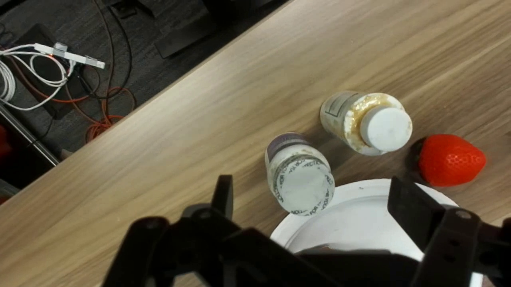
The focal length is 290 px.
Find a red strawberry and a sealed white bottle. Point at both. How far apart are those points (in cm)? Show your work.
Red strawberry: pixel (451, 160), depth ≈ 23.2 cm
Sealed white bottle: pixel (300, 173), depth ≈ 18.9 cm
Difference across the image ≈ 12.6 cm
Depth difference = 23.2 - 18.9 = 4.3 cm
Total distance = √(difference across the image² + depth difference²) = √(12.6² + 4.3²) = 13.3 cm
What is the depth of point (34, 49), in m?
1.251
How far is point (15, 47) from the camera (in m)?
1.246
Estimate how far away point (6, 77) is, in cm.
128.3
